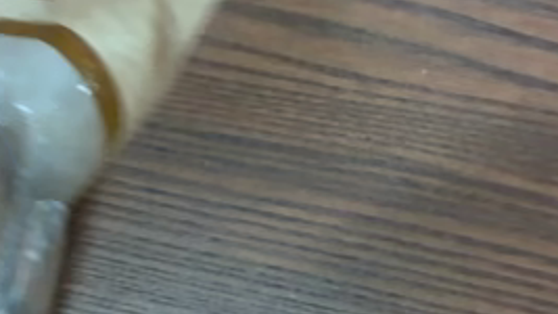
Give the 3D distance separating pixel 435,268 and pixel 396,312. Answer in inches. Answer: ~0.7 inches
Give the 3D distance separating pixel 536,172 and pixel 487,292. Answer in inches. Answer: ~1.4 inches
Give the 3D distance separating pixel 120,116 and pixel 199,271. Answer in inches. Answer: ~2.0 inches
